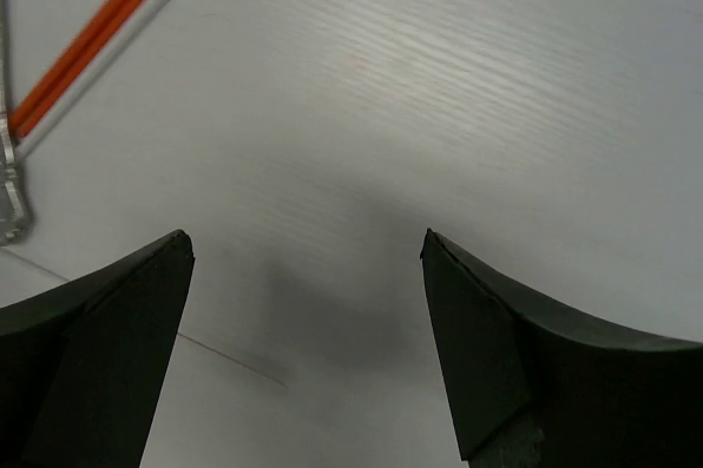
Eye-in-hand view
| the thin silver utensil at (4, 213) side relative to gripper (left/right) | left |
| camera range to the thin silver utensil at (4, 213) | 248 mm |
